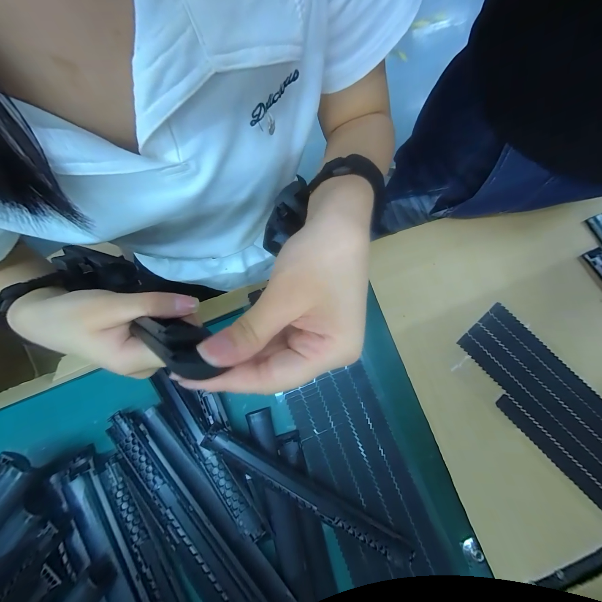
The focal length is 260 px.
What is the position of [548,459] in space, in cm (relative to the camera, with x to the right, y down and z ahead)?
(27.0, 17.3, 28.3)

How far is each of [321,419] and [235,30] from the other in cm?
31.3

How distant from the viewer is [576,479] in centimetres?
27.9

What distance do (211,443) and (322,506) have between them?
0.127 meters

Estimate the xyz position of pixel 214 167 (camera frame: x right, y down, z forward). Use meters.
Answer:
(-0.061, -0.095, 0.184)

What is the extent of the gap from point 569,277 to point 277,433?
0.412 metres

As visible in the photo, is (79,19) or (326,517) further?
(326,517)

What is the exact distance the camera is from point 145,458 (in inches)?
10.57

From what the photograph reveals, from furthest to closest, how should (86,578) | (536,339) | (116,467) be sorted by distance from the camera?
(536,339)
(116,467)
(86,578)

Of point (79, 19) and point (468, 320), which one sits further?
point (468, 320)

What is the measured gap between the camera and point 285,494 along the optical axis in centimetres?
25.8

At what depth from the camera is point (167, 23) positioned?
11.4 cm

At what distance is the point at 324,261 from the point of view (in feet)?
0.382

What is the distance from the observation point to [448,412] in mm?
292

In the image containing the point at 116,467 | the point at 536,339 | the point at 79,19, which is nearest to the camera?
the point at 79,19

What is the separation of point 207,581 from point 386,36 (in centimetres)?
48.1

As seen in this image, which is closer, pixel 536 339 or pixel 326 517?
pixel 326 517

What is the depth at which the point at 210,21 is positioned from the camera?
115 millimetres

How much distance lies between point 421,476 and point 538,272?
0.291 meters

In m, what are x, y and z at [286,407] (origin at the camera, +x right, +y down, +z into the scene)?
(-0.017, 0.119, 0.290)

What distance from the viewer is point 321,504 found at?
259 mm

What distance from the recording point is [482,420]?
291 millimetres

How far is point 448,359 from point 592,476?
0.188 m
